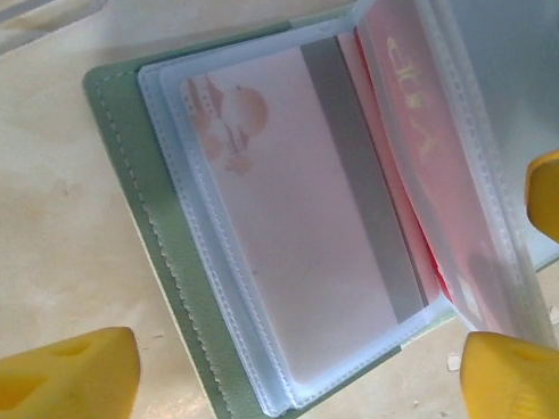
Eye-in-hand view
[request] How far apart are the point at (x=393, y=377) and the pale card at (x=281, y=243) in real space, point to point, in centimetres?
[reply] approximately 6.3 centimetres
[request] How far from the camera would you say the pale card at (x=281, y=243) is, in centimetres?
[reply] approximately 11.8 centimetres
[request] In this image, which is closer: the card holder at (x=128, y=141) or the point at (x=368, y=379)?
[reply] the card holder at (x=128, y=141)
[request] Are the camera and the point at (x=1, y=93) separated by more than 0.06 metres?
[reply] yes
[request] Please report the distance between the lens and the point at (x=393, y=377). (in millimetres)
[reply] approximately 143 millimetres
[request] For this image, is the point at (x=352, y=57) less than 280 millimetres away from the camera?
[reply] yes
